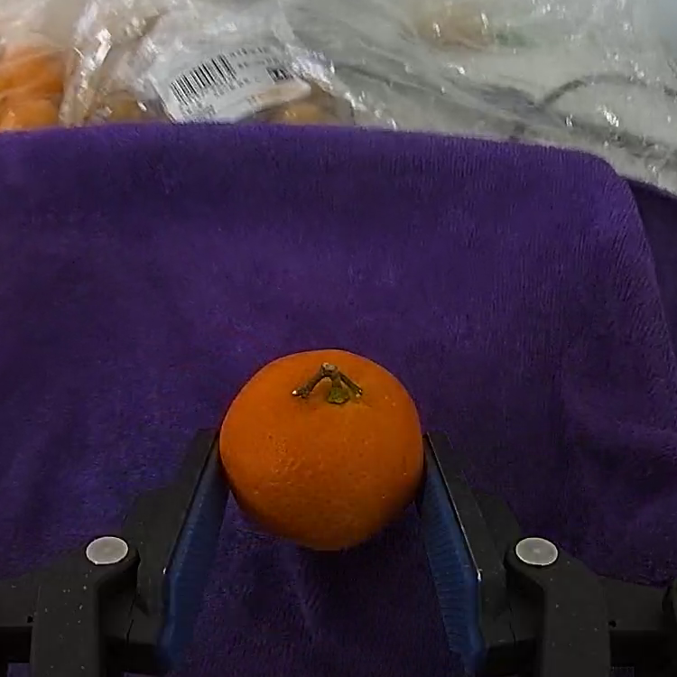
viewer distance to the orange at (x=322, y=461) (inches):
3.7
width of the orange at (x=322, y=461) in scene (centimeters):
3.9
